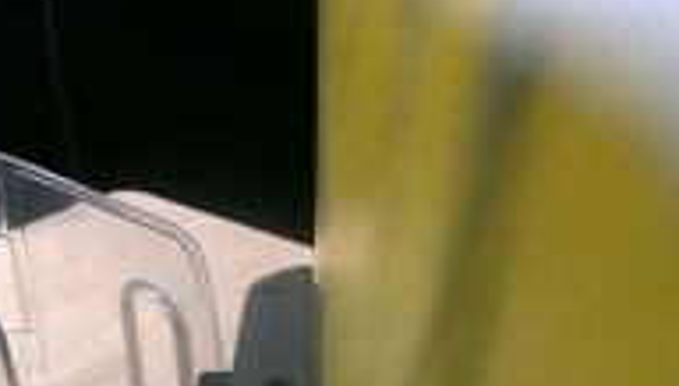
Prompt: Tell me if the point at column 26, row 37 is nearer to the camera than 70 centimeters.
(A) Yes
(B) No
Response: B

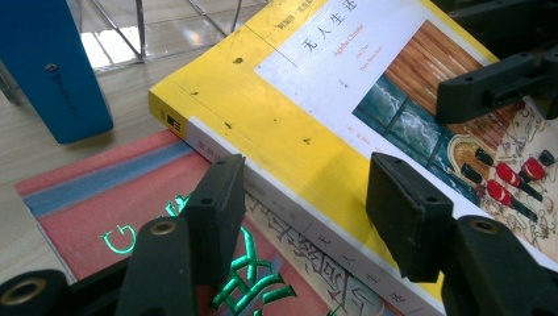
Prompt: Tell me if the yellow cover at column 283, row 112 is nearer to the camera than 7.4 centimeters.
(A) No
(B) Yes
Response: A

